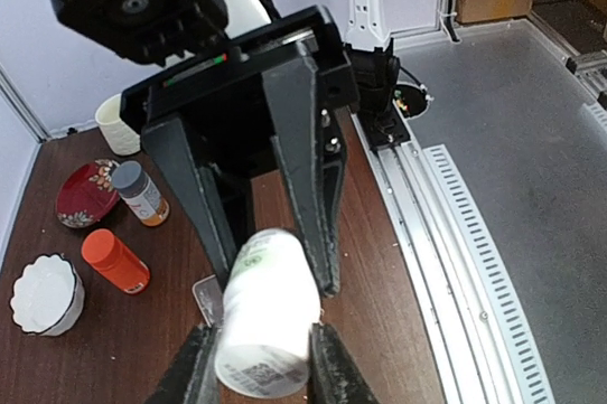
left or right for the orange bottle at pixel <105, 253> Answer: left
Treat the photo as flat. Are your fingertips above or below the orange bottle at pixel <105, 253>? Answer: below
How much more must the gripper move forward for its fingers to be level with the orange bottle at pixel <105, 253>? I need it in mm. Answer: around 280mm
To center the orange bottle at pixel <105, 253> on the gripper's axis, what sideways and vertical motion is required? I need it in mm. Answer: 198mm left; 216mm down
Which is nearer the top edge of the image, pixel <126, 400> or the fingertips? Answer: the fingertips
